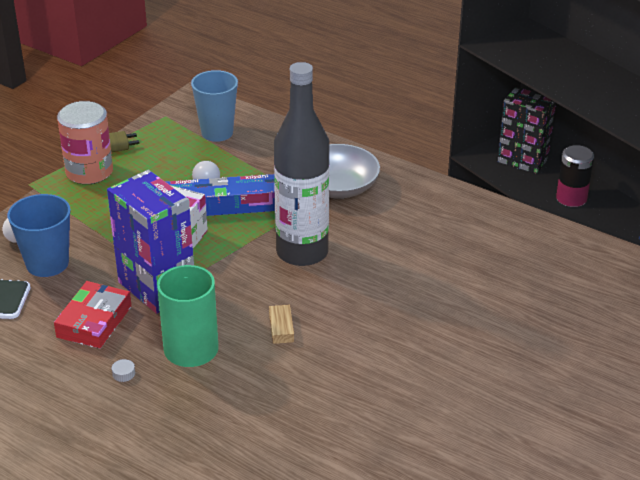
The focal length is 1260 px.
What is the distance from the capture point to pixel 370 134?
3.475 metres

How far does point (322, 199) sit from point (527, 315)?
1.056 feet

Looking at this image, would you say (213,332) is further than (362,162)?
No

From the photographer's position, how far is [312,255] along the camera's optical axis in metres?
1.783

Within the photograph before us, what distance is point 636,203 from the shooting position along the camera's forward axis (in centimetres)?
272.7

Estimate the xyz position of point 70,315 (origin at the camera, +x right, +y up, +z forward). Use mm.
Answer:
(-330, -100, 1662)

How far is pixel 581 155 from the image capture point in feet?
8.712

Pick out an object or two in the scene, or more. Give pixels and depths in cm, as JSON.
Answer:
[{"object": "bottle", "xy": [301, 176], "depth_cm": 169.5}, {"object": "mug", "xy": [188, 317], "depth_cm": 157.4}]

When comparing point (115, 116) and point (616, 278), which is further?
point (115, 116)

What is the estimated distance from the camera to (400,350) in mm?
1652

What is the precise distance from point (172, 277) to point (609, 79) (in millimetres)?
1299

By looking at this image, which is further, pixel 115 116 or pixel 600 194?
pixel 115 116

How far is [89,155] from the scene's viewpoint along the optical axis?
191.0cm

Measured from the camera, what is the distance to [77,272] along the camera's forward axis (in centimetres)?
177.7

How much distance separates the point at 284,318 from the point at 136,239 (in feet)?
0.730

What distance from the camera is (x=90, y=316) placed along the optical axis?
166.1 cm

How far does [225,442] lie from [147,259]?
0.921ft

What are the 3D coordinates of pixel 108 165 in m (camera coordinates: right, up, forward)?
(-0.328, 0.115, 1.946)
